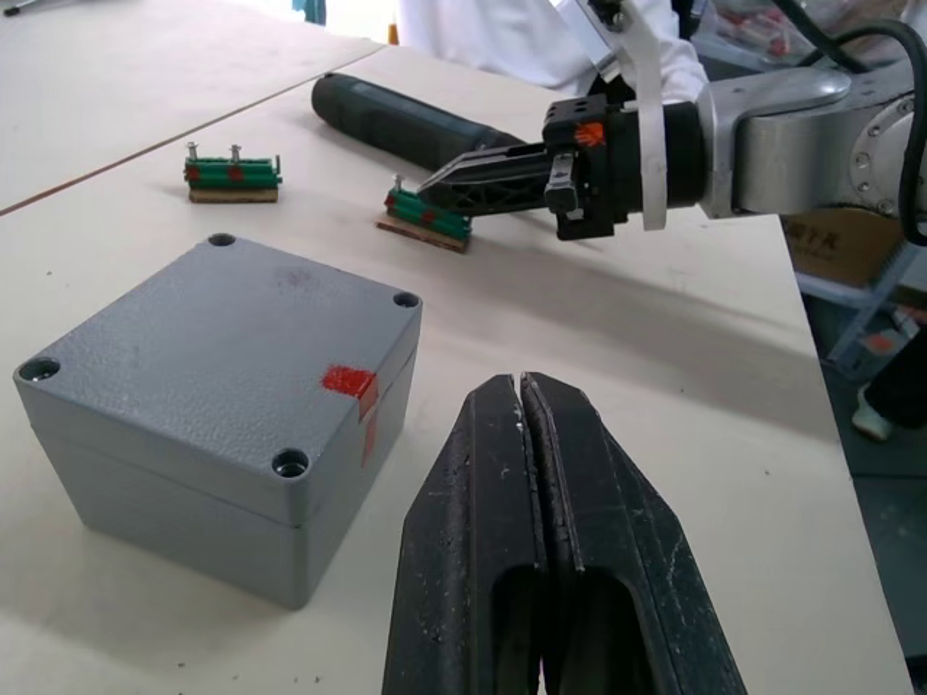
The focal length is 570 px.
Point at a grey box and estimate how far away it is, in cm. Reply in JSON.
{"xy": [217, 419], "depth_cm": 12.6}
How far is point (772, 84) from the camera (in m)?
0.25
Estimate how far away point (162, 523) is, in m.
0.14
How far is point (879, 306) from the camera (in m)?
1.35
